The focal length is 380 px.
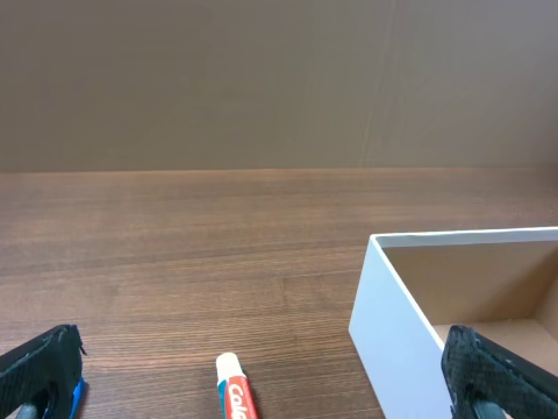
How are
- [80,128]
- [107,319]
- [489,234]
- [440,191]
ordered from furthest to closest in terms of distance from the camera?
[440,191] → [80,128] → [107,319] → [489,234]

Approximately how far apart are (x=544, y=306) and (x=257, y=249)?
0.28m

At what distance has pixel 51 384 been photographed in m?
0.08

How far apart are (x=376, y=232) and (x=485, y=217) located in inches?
6.95

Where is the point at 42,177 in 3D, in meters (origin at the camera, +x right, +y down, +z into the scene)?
(-0.359, -0.049, 0.556)

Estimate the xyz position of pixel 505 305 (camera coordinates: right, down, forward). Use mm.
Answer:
(204, 87, 346)

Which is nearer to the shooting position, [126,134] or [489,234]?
[489,234]

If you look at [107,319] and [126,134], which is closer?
[107,319]

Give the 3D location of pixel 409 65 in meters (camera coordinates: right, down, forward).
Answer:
(0.201, -0.221, 0.586)

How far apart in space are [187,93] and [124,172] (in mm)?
162

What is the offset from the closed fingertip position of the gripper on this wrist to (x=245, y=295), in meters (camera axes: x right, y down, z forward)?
(-0.028, 0.049, 0.270)

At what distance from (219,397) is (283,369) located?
0.05 meters

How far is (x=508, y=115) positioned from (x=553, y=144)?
0.13 metres

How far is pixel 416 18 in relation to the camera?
0.55 metres

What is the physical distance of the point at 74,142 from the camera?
0.56m

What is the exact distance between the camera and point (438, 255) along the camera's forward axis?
30.1 centimetres

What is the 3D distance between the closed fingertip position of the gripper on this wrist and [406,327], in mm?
160

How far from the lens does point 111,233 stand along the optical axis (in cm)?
44.1

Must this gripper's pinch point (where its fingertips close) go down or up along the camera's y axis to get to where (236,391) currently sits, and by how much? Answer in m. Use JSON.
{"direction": "down", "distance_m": 0.088}

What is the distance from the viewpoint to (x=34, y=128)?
1.757ft

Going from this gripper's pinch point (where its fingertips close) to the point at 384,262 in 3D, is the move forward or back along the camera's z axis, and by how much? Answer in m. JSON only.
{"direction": "forward", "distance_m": 0.161}

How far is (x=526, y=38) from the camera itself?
0.60 m

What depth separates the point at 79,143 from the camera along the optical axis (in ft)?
1.83

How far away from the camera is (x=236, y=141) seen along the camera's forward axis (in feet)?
1.96

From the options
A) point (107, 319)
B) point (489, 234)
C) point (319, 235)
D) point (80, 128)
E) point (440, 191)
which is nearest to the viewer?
point (489, 234)

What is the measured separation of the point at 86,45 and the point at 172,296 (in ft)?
1.21

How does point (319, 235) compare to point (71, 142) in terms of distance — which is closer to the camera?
point (319, 235)
